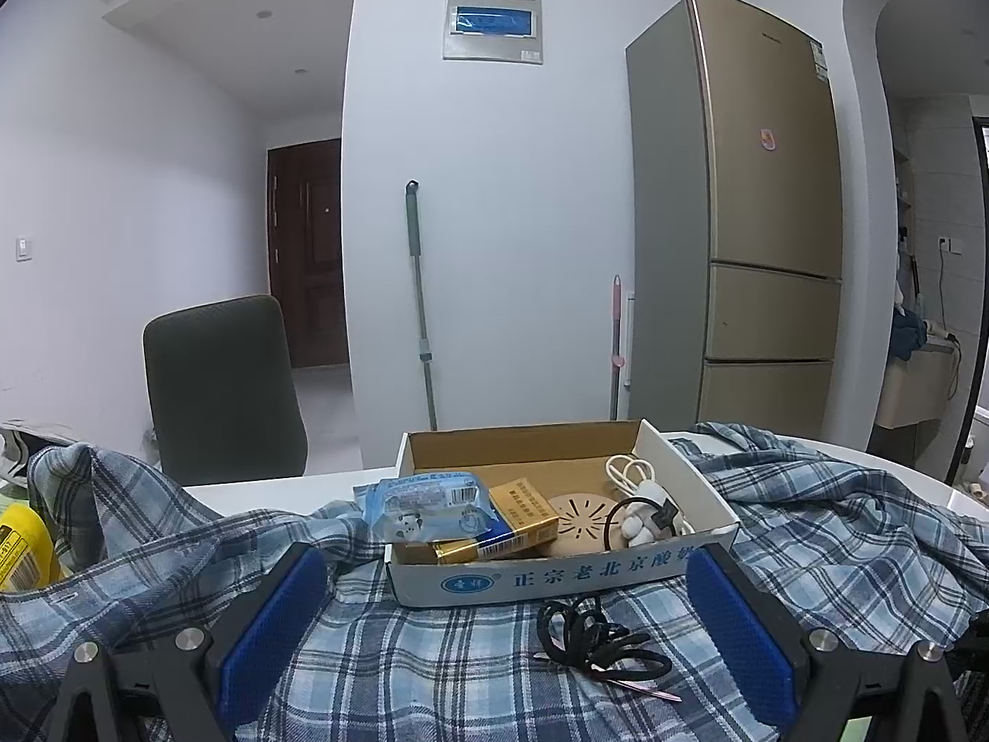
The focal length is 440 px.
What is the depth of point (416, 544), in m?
0.265
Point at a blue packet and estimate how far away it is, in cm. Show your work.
Location: (426, 506)
Edge pixels: (422, 474), (429, 542)
Size in pixels = √((429 − 422)² + (542 − 474)²) = 68 px
Physical size ≈ 4.3 cm
Depth = focal length × physical size ÷ size in pixels = 440 × 4.3 ÷ 68 = 27.8 cm
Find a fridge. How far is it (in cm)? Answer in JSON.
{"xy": [738, 186], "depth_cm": 84.3}
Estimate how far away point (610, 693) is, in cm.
19.4
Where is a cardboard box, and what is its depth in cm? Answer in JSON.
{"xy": [556, 457], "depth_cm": 43.3}
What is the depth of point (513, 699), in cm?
19.5
